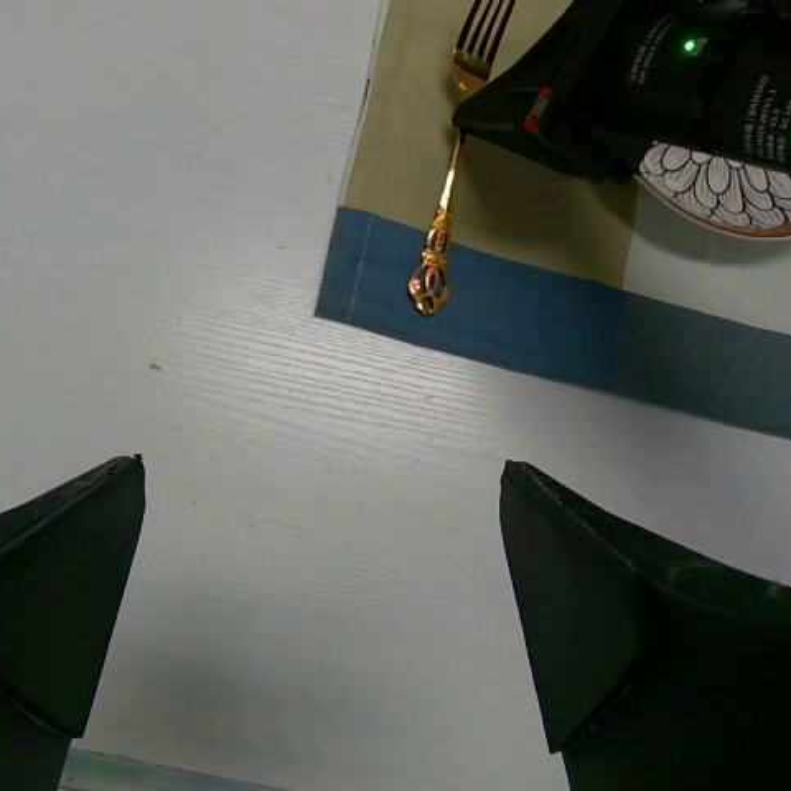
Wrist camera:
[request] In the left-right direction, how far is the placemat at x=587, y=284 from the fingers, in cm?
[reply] 15.4 cm to the right.
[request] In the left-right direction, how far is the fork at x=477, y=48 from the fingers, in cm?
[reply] 8.6 cm to the right.
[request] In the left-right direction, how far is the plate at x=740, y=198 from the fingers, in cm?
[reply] 25.8 cm to the right.
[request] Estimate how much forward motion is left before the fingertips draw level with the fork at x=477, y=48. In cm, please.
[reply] 33.7 cm ahead.
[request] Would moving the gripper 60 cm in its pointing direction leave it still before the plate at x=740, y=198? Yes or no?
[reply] no
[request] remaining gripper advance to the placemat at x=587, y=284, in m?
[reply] Around 0.225 m to go.
